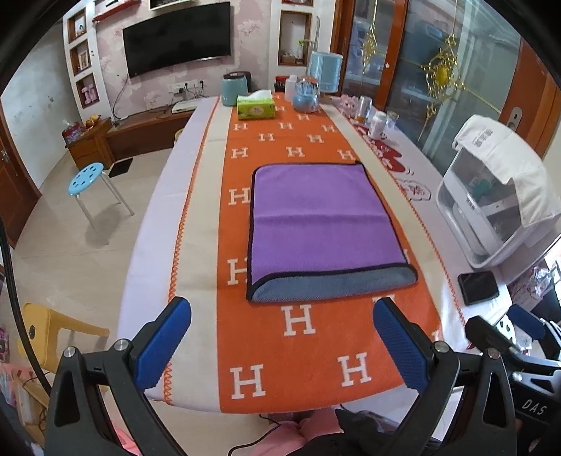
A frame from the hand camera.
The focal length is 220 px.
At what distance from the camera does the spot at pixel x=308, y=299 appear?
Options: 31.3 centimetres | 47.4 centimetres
31.3 centimetres
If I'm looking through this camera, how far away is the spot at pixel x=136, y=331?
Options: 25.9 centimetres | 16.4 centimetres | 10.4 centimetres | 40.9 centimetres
25.9 centimetres
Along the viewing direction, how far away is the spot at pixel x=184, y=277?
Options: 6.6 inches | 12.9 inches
12.9 inches
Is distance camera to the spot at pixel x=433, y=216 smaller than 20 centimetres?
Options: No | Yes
No
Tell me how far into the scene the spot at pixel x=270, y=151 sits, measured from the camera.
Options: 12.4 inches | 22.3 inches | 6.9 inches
22.3 inches
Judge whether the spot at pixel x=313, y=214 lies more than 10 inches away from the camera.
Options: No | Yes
Yes
